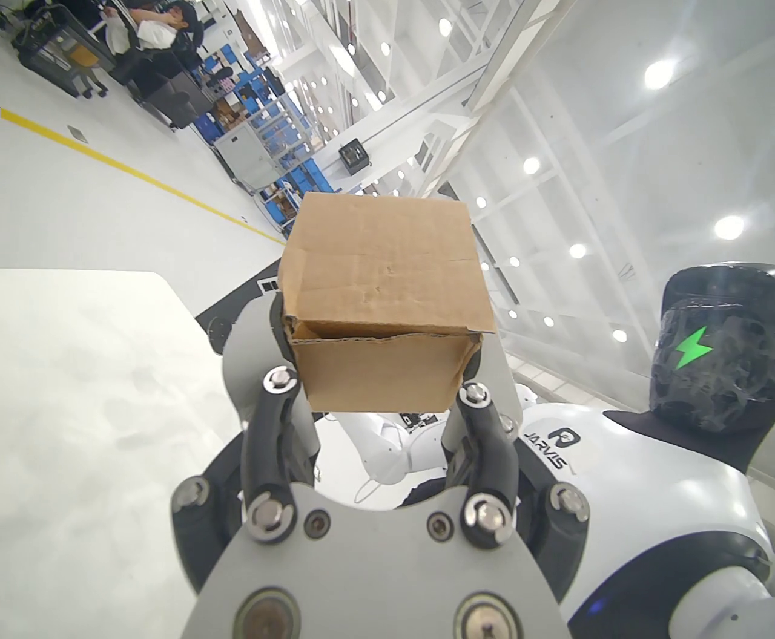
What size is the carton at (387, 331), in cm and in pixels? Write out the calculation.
True span ≈ 10.2 cm
Edges: (387, 196), (387, 411)
Apparent span = 411 − 196 = 215 px
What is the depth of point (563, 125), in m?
5.54
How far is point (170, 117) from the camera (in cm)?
363.5
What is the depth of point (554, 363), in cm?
844.3
